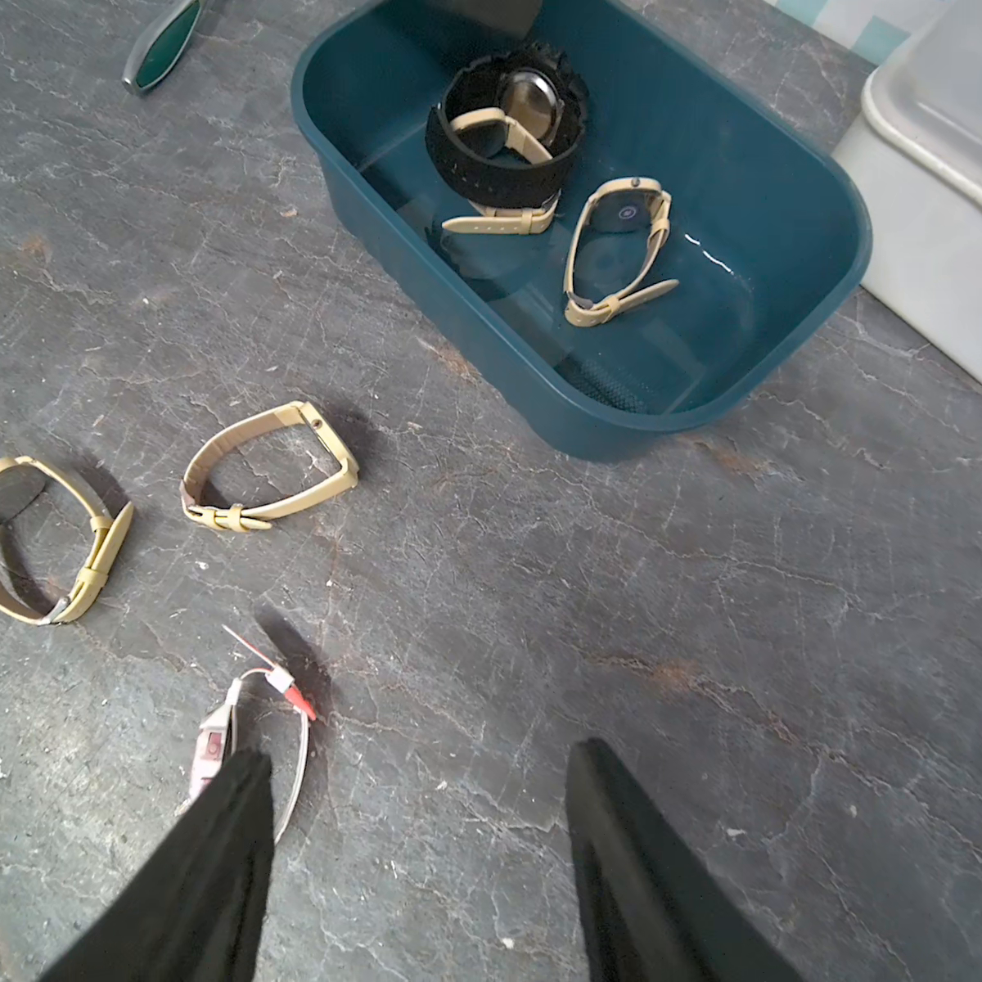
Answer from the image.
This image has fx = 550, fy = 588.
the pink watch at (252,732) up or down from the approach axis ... down
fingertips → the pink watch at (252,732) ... 15.2 centimetres
